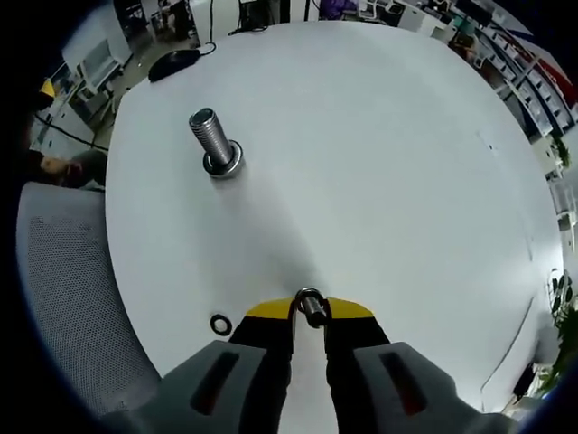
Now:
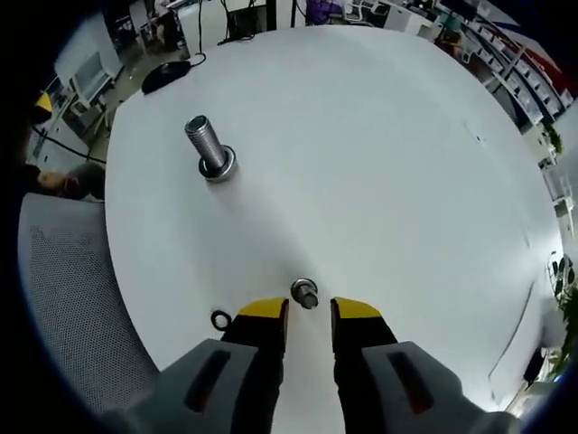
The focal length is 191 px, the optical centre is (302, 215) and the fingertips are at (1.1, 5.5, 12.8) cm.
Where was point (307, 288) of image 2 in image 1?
[314, 303]
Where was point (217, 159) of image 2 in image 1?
[223, 155]
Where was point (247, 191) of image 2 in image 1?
[253, 188]
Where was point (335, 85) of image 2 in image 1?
[347, 82]
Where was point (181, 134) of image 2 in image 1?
[186, 127]
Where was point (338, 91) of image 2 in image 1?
[350, 88]
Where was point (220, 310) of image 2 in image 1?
[220, 314]
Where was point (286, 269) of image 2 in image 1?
[291, 273]
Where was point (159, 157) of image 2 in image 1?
[162, 149]
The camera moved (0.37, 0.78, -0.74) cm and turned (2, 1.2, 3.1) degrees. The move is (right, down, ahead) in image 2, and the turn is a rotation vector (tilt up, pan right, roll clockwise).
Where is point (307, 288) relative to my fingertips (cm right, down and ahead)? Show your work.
In image 1: (314, 303)
Lens distortion: too large to triangulate
Estimated depth ≈ 13.4 cm
Right of the camera ≈ 0.3 cm
Down from the camera ≈ 5.4 cm
From the fingertips = (right, down, depth) - fingertips = (0.3, 5.4, 13.4) - (1.1, 5.5, 12.8) = (-0.8, -0.1, 0.6) cm
If I closed now, would that point be between the fingertips? maybe
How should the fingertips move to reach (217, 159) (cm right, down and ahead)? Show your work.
In image 1: (223, 155)
Lens distortion: small
Without the rotation = (223, 155) rotated by (-2, -1.2, -3.1) degrees = (216, 166)
Disparity in y = 166 - 159 = 7 px, too small to triangulate
Estimated depth ≈ 14.3 cm
Right of the camera ≈ -7.1 cm
Down from the camera ≈ -4.7 cm
From the fingertips = (right, down, depth) - fingertips = (-7.1, -4.7, 14.3) - (1.1, 5.5, 12.8) = (-8.2, -10.2, 1.5) cm
If I closed now, would that point be between the fingertips? no
